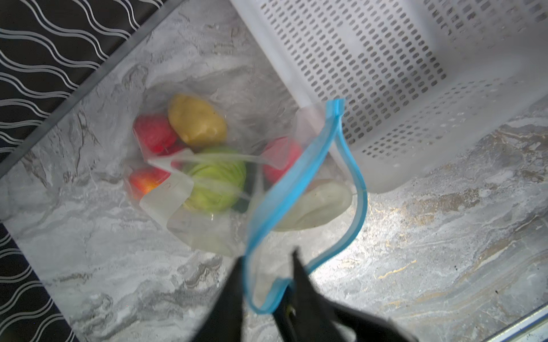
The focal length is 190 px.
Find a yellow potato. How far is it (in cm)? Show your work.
Pixel: (198, 125)
Edges: (173, 97), (217, 145)
Apparent span = √((217 - 173)² + (145 - 97)²) = 65 px
Physical span ≈ 9.4 cm
Depth = focal length · physical span / apparent span = 190 · 9.4 / 65 = 27.5 cm
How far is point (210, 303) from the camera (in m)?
0.340
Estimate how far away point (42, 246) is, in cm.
37.0
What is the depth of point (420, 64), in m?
0.287
